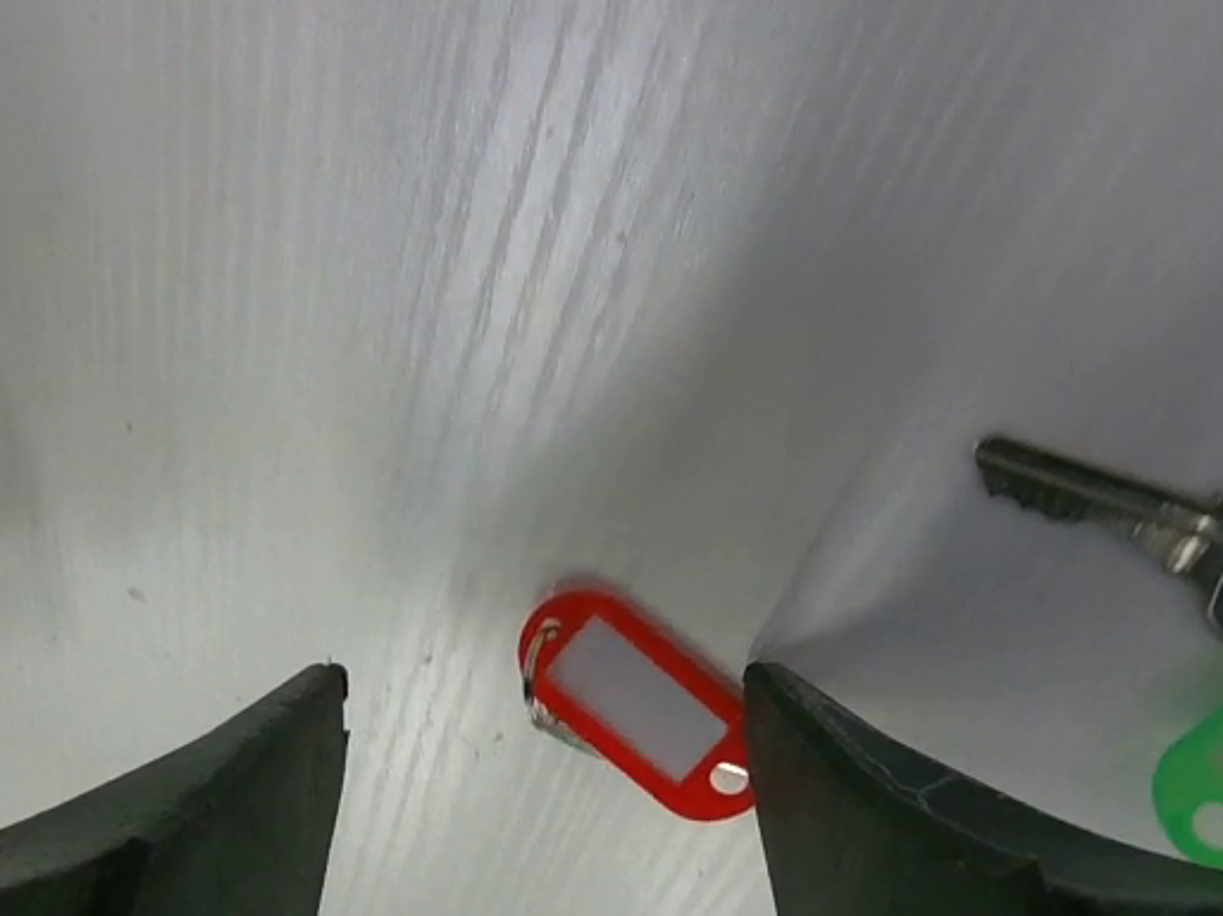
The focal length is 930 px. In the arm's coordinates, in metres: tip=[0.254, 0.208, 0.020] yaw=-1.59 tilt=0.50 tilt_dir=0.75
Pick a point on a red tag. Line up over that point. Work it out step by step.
Red tag: pixel (601, 666)
Going straight down, the gripper lands at: (573, 638)
Gap right in the picture: about 0.005 m
Gap up in the picture: about -0.005 m
Picture right, in the arm's axes = (cos(yaw), sin(yaw)) = (cos(-1.59), sin(-1.59)) = (-0.019, -1.000)
Picture up, in the arm's axes = (-sin(yaw), cos(yaw)) = (1.000, -0.019)
Move = gap right * picture right + gap up * picture up = 0.005 * (-0.019, -1.000) + (-0.005) * (1.000, -0.019) = (-0.005, -0.005) m
Goal = tip + move = (0.254, 0.208) + (-0.005, -0.005) = (0.249, 0.203) m
Distance to move = sqrt((-0.005)^2 + (-0.005)^2) = 0.007 m
Lined up to begin with (within 0.02 m)? 0.007 < 0.02, so yes
